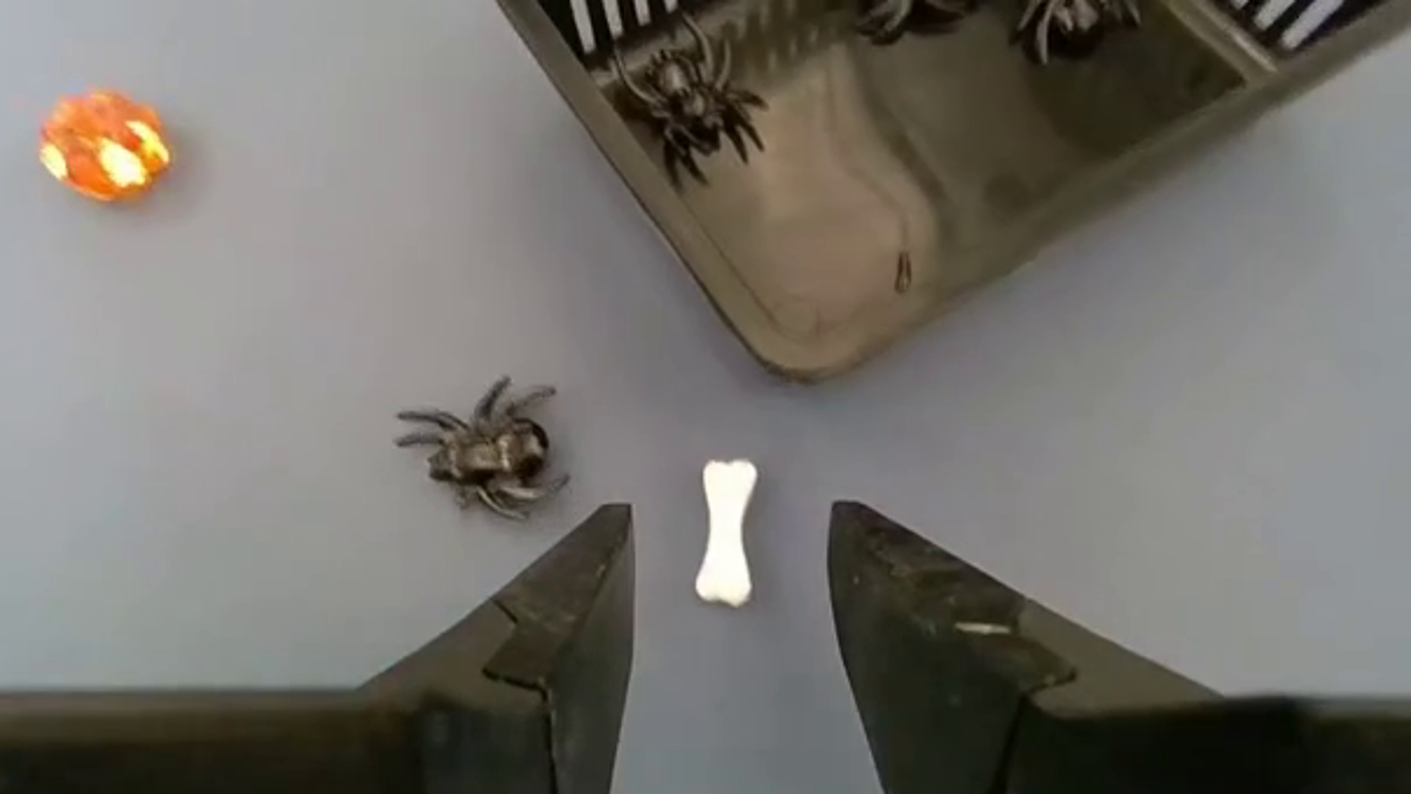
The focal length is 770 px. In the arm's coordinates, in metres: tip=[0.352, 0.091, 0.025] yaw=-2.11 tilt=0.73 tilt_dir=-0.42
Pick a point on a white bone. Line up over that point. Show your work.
White bone: pixel (723, 582)
Where the gripper would land: (734, 578)
Offset right in the image ≈ -0.002 m
Offset up in the image ≈ -0.001 m
Image right, in the arm's axes = (cos(yaw), sin(yaw)) = (cos(-2.11), sin(-2.11)) = (-0.513, -0.858)
Image up, in the arm's axes = (-sin(yaw), cos(yaw)) = (0.858, -0.513)
Move = offset right * image right + offset up * image up = -0.002 * (-0.513, -0.858) + (-0.001) * (0.858, -0.513) = (0.000, 0.002) m
Goal = tip + move = (0.352, 0.091) + (0.000, 0.002) = (0.352, 0.093) m
Distance to move = sqrt(0.000^2 + 0.002^2) = 0.002 m
Lined up to begin with (within 0.02 m)? 0.002 < 0.02, so yes
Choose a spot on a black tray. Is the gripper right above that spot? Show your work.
Black tray: pixel (951, 150)
Where the gripper would land: (734, 578)
Offset right in the image ≈ 0.048 m
Offset up in the image ≈ 0.088 m
Image right, in the arm's axes = (cos(yaw), sin(yaw)) = (cos(-2.11), sin(-2.11)) = (-0.513, -0.858)
Image up, in the arm's axes = (-sin(yaw), cos(yaw)) = (0.858, -0.513)
Move = offset right * image right + offset up * image up = 0.048 * (-0.513, -0.858) + 0.088 * (0.858, -0.513) = (0.051, -0.086) m
Goal = tip + move = (0.352, 0.091) + (0.051, -0.086) = (0.403, 0.005) m
Distance to move = sqrt(0.051^2 + (-0.086)^2) = 0.100 m
Lined up (within 0.02 m)? 0.100 >= 0.02, so no
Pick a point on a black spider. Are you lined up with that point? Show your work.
Black spider: pixel (1054, 38)
Where the gripper would land: (734, 578)
Offset right in the image ≈ 0.074 m
Offset up in the image ≈ 0.115 m
Image right, in the arm's axes = (cos(yaw), sin(yaw)) = (cos(-2.11), sin(-2.11)) = (-0.513, -0.858)
Image up, in the arm's axes = (-sin(yaw), cos(yaw)) = (0.858, -0.513)
Move = offset right * image right + offset up * image up = 0.074 * (-0.513, -0.858) + 0.115 * (0.858, -0.513) = (0.061, -0.122) m
Goal = tip + move = (0.352, 0.091) + (0.061, -0.122) = (0.413, -0.031) m
Distance to move = sqrt(0.061^2 + (-0.122)^2) = 0.136 m
Lined up (within 0.02 m)? 0.136 >= 0.02, so no
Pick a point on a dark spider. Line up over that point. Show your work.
Dark spider: pixel (489, 458)
Where the gripper would land: (734, 578)
Offset right in the image ≈ -0.045 m
Offset up in the image ≈ 0.022 m
Image right, in the arm's axes = (cos(yaw), sin(yaw)) = (cos(-2.11), sin(-2.11)) = (-0.513, -0.858)
Image up, in the arm's axes = (-sin(yaw), cos(yaw)) = (0.858, -0.513)
Move = offset right * image right + offset up * image up = -0.045 * (-0.513, -0.858) + 0.022 * (0.858, -0.513) = (0.042, 0.027) m
Goal = tip + move = (0.352, 0.091) + (0.042, 0.027) = (0.394, 0.118) m
Distance to move = sqrt(0.042^2 + 0.027^2) = 0.050 m
Lined up to begin with (within 0.02 m)? 0.050 >= 0.02, so no
